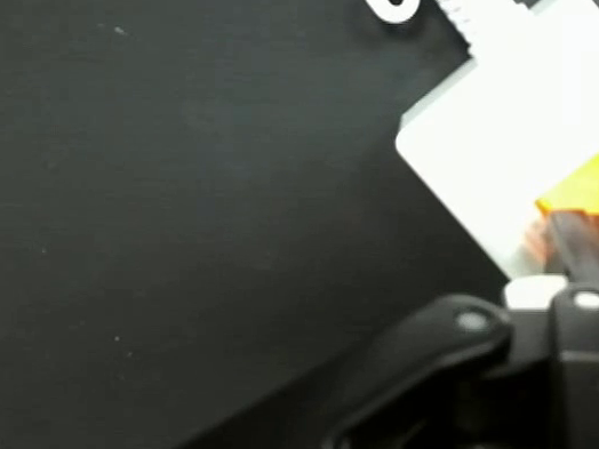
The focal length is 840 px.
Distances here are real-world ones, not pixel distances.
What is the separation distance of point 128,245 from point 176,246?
1.3 cm

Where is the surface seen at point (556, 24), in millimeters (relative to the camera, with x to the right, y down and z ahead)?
(58, -45, 181)

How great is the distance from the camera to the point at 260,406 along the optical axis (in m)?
0.10

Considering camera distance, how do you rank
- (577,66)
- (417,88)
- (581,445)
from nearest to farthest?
(581,445) → (577,66) → (417,88)

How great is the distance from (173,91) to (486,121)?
0.08 meters

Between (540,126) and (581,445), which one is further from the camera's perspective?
(540,126)

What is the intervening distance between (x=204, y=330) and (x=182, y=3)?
87 mm

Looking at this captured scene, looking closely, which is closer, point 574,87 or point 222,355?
point 574,87

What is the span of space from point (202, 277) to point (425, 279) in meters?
0.06

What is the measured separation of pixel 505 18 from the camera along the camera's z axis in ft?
0.61

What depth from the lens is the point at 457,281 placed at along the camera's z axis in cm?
21.8

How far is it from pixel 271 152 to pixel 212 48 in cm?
3.0

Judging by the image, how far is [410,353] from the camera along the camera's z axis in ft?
0.37

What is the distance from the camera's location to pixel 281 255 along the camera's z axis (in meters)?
0.23

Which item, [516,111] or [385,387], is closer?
[385,387]

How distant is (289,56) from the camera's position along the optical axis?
20.9cm

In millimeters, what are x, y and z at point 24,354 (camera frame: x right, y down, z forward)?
(-75, 36, 251)

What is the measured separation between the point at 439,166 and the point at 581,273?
0.06m

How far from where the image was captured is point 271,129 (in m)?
0.22

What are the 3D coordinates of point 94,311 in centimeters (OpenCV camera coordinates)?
(-5.5, 2.3, 24.3)

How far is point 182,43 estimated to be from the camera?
0.701 ft

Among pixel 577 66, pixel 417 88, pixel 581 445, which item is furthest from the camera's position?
pixel 417 88

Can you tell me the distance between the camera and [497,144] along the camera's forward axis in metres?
0.18
